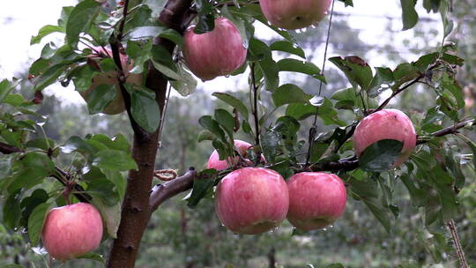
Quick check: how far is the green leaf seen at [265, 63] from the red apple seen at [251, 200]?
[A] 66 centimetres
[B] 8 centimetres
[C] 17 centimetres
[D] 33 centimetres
C
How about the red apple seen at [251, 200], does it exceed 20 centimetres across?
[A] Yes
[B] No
B
